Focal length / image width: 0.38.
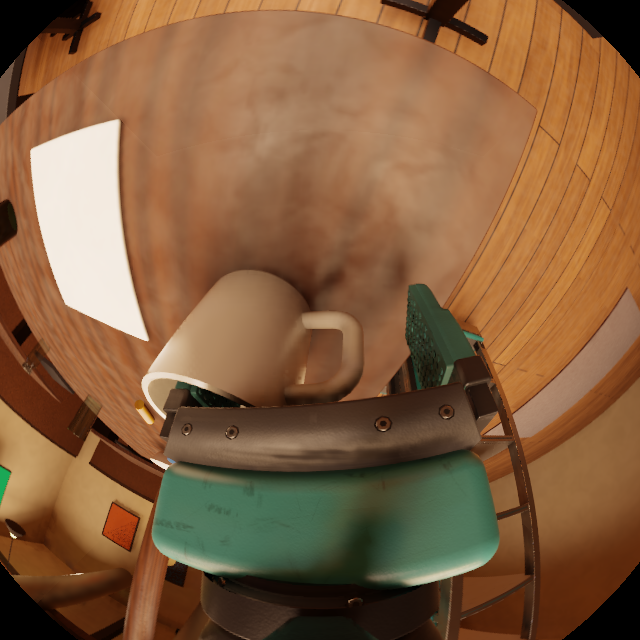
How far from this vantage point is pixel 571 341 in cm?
104.0

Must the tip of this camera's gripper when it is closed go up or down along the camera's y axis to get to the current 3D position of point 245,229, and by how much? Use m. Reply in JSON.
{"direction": "up", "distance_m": 0.059}

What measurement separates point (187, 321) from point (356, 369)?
0.091m

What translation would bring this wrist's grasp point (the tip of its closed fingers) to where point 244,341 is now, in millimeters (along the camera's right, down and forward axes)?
(-35, 7, -25)

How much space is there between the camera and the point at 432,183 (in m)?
0.108

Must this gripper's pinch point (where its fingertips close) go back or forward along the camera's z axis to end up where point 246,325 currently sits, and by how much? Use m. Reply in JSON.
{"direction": "back", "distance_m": 0.018}

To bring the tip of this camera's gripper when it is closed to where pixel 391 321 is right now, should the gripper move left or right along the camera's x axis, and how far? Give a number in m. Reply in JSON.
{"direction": "right", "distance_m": 0.052}

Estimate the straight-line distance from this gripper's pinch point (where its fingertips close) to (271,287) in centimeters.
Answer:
3.9

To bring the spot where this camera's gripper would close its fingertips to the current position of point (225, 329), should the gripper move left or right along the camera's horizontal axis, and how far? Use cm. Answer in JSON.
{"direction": "left", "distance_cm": 4.4}

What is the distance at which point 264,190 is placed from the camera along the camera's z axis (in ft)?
0.400

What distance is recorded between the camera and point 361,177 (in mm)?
112

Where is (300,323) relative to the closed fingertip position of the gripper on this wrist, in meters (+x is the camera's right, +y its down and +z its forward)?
(-0.012, -0.001, 0.014)

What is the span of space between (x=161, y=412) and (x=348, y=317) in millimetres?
127

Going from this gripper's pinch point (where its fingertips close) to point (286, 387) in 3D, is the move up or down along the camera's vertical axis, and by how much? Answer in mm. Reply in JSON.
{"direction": "down", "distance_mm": 28}

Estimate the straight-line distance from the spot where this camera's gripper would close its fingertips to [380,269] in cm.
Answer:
5.4

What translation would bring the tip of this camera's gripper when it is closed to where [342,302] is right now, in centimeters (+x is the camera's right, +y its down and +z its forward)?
(1.5, -1.5, 3.5)

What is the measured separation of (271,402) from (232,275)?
0.090 metres

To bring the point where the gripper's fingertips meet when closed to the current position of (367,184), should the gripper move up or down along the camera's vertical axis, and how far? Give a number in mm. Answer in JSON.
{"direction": "up", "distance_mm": 76}

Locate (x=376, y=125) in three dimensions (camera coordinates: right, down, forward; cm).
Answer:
(2.9, -9.9, 9.2)

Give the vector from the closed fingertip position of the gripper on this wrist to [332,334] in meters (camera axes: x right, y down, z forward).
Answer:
(0.009, 0.008, 0.055)
